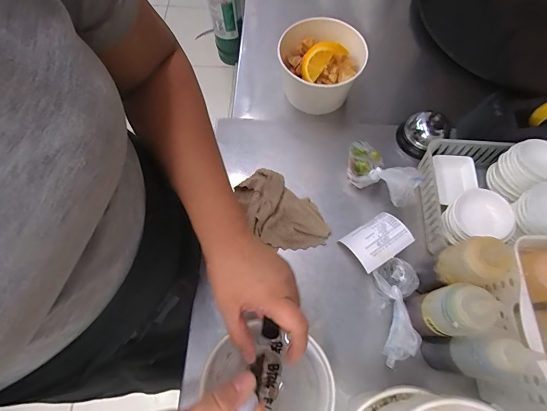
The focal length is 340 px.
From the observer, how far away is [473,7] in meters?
0.77

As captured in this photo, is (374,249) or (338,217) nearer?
(374,249)

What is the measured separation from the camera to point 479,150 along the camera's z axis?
0.49m

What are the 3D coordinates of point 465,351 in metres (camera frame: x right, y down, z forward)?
(0.196, 0.149, 0.343)

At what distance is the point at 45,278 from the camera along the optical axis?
19.4 cm

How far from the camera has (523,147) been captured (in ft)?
1.51

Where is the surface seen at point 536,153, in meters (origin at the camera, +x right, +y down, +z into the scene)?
(0.353, -0.070, 0.452)

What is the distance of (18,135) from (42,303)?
0.322 ft

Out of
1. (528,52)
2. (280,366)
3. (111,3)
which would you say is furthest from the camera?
(528,52)

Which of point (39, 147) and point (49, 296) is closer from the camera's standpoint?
point (39, 147)

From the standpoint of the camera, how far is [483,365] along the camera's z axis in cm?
33.0

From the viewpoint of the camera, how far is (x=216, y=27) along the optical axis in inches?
52.84

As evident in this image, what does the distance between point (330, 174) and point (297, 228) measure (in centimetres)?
11.5

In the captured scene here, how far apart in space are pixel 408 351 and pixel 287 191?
25.6 cm

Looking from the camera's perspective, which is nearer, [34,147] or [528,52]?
[34,147]

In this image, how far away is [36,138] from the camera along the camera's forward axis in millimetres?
179

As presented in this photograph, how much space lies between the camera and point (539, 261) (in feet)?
1.06

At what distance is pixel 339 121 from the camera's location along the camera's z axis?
577mm

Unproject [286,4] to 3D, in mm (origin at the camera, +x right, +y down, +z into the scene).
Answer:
(40, -609, 1021)

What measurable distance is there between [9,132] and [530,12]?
0.90 m

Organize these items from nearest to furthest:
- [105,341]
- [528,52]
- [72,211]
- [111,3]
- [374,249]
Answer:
[72,211] < [111,3] < [105,341] < [374,249] < [528,52]

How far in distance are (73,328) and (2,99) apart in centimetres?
18.4

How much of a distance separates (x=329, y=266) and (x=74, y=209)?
1.139 ft
